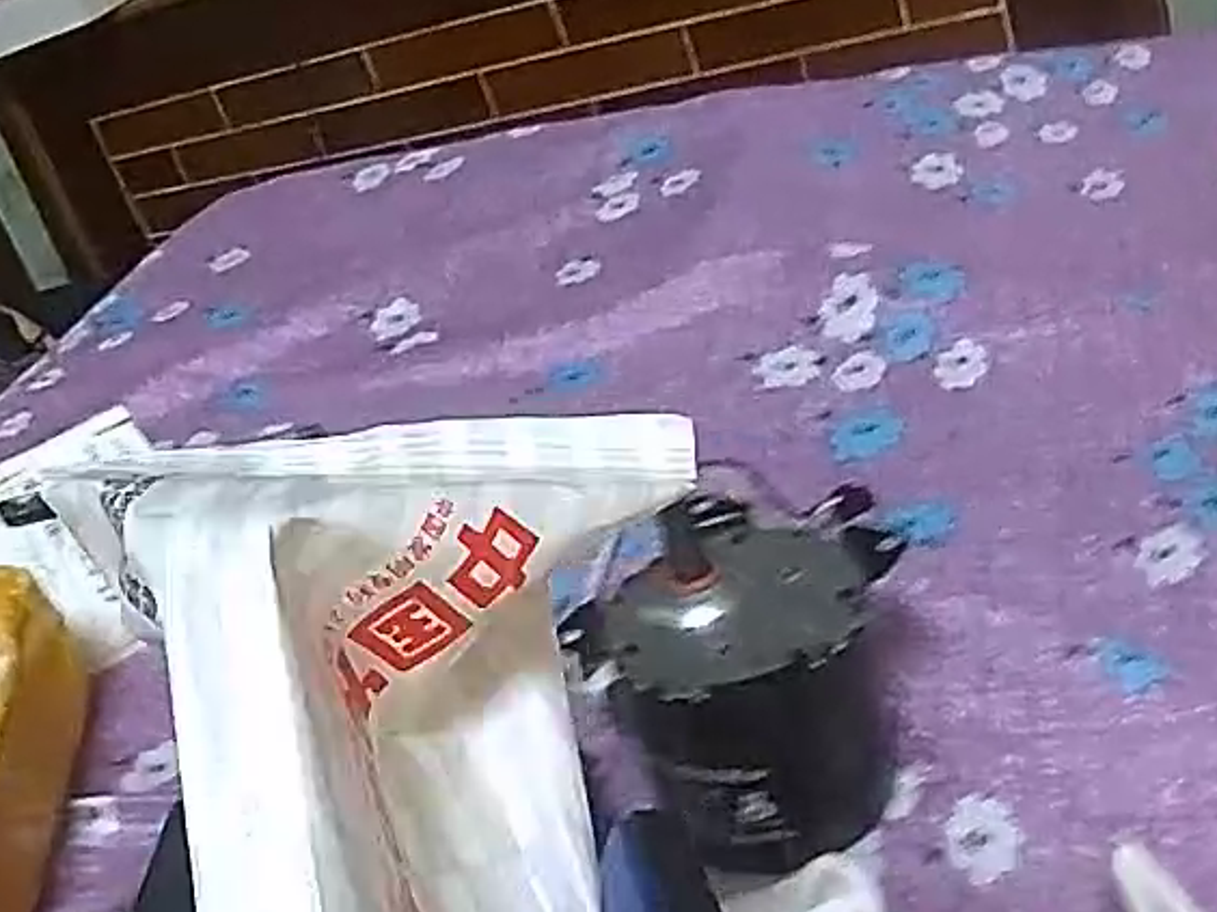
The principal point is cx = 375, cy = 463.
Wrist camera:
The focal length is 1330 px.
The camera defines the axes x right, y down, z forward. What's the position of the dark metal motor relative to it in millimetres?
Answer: (64, 34, 249)
